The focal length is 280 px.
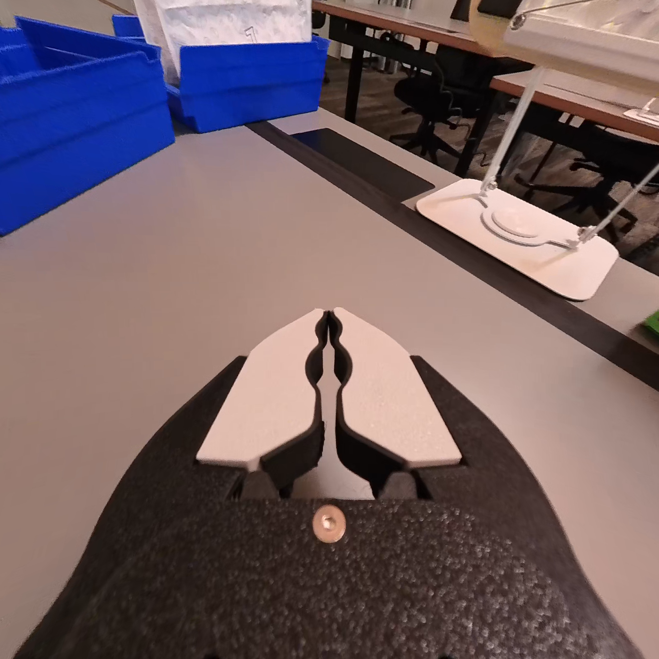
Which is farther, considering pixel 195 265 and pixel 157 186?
pixel 157 186

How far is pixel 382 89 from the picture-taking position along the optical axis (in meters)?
3.516

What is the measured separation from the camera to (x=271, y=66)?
1.467 feet

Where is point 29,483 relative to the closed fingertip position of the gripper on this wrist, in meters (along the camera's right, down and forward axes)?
(-0.163, 0.092, 0.006)

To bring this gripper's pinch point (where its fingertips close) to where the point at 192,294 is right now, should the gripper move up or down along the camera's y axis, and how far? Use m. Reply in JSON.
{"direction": "up", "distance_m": 0.022}

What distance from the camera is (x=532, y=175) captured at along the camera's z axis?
2.169 metres

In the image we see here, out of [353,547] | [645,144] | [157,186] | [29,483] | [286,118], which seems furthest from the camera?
[645,144]

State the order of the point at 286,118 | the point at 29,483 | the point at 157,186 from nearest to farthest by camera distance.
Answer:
1. the point at 29,483
2. the point at 157,186
3. the point at 286,118

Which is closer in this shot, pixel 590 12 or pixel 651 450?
pixel 651 450

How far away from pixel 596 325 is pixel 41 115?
55.5cm

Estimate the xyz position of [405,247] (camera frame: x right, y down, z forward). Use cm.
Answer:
(8.7, -9.4, 31.6)

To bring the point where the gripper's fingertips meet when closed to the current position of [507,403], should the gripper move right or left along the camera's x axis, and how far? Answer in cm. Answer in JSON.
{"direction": "right", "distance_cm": 13.5}

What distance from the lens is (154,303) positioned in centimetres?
23.3

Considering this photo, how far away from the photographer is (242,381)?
0.085 m

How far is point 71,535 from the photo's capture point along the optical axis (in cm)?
14.0

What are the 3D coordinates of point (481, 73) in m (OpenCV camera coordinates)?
(0.718, -1.209, 1.304)

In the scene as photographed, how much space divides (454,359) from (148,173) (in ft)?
1.397

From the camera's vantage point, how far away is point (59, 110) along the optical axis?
0.262 m

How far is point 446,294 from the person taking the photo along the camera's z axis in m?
0.276

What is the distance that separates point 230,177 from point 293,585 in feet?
1.412

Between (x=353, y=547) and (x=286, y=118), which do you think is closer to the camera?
(x=353, y=547)

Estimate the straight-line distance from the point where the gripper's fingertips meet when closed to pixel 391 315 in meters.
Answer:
0.122

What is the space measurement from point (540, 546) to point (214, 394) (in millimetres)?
81

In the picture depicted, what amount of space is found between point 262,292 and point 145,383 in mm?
115

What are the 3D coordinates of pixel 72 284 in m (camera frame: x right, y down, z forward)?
(-0.220, -0.038, 0.236)

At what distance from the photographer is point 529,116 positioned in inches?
46.50

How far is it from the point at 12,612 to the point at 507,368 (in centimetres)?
32.0
